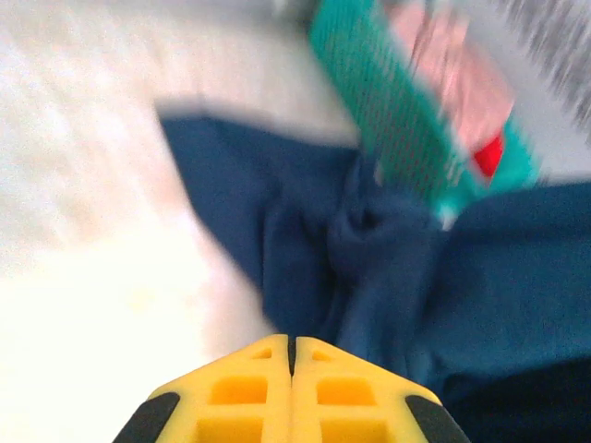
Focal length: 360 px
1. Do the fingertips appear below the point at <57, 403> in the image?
no
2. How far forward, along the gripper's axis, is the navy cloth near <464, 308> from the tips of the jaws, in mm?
about 98 mm
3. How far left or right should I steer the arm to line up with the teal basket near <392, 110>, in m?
right by 0.114 m
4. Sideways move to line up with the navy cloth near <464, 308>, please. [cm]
right by 10.0 cm
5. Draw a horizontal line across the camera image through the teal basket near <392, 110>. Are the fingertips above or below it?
below
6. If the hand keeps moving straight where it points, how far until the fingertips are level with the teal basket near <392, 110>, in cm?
about 35.9 cm
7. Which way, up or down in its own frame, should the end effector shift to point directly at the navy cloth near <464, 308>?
down
